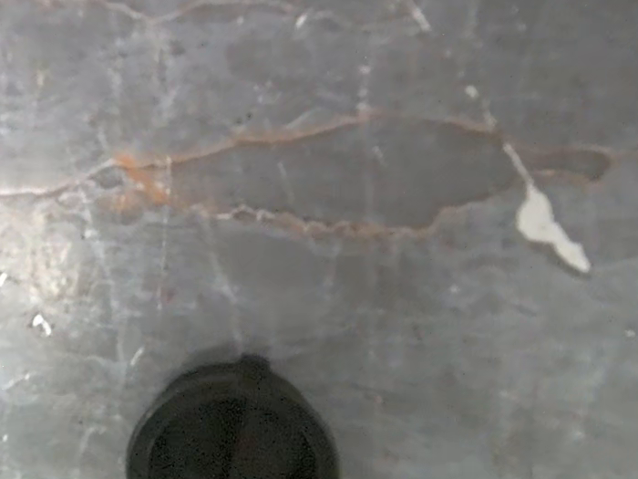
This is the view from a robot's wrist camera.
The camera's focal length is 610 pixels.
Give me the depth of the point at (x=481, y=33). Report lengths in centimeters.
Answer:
9.3 cm
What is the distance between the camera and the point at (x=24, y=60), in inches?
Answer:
3.3 in
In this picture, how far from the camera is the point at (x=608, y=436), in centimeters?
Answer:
11.9 cm
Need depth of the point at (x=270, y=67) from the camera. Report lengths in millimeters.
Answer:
89 mm
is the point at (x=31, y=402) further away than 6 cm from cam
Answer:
Yes
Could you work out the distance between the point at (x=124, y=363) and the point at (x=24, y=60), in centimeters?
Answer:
4.9 cm
